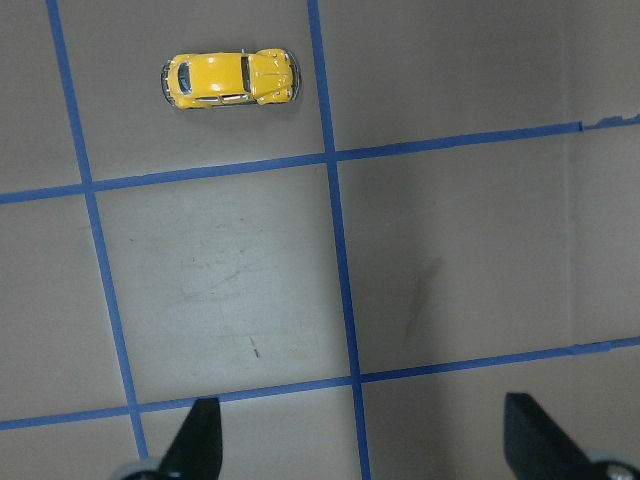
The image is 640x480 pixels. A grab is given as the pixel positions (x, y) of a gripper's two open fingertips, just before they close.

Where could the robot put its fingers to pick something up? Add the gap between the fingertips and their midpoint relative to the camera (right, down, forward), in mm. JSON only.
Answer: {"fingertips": [[225, 43], [233, 116]], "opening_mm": 65, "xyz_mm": [-92, -149, 436]}

